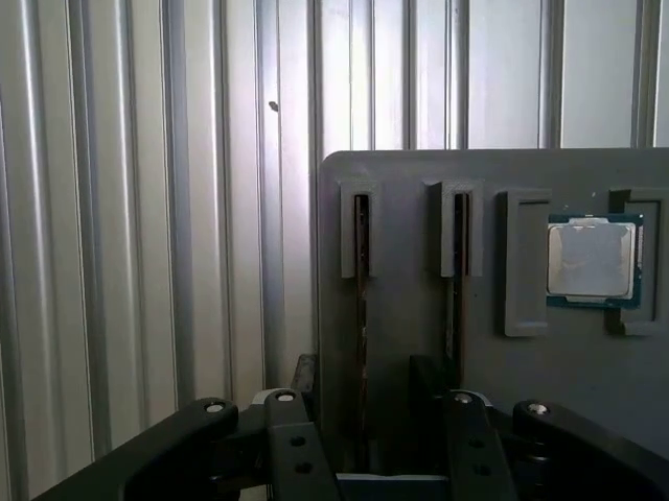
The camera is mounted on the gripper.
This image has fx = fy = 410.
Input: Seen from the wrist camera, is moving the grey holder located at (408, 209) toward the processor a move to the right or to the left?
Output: right
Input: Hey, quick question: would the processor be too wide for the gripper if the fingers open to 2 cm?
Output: yes
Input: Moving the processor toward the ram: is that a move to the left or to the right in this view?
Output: left
